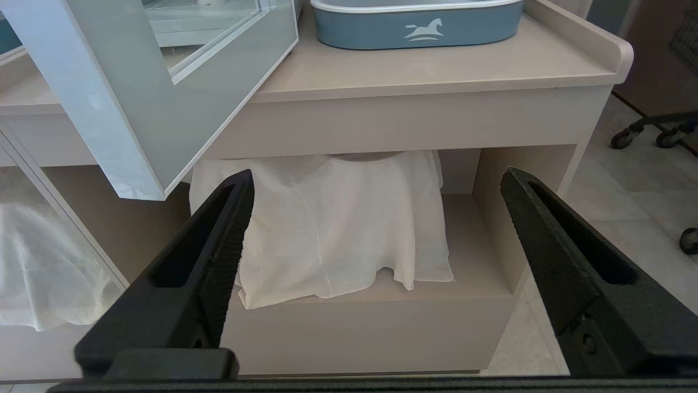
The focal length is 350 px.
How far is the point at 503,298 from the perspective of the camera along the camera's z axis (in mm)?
793

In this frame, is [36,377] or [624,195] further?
[624,195]

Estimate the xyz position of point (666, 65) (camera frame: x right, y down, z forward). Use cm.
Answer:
(184.8, -75.4, 204.3)

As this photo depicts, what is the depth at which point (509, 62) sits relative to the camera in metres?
0.486

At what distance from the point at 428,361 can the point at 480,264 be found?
1.150 ft

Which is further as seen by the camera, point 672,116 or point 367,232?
point 672,116

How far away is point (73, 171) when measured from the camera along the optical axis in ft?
1.996

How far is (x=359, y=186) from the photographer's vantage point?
2.244 feet

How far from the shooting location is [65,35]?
0.190 metres

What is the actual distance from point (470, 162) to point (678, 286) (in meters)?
1.097

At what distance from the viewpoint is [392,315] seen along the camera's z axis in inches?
32.72

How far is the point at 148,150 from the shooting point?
244 millimetres

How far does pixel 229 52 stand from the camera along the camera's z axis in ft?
1.155

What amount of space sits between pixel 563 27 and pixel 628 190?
1589mm

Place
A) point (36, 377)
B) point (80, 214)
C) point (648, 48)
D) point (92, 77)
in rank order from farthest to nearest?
point (648, 48), point (36, 377), point (80, 214), point (92, 77)

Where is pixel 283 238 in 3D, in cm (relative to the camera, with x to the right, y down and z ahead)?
(-14.2, 9.2, 75.7)

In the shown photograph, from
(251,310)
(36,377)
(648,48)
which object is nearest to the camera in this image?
(251,310)

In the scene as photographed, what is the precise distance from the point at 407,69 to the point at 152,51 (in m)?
0.336

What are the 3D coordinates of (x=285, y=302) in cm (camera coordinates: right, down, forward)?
(-14.4, 24.0, 79.3)

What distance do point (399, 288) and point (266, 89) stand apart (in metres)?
0.539

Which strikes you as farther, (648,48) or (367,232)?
(648,48)

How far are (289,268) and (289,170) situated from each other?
23.3 cm

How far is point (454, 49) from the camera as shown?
540 millimetres
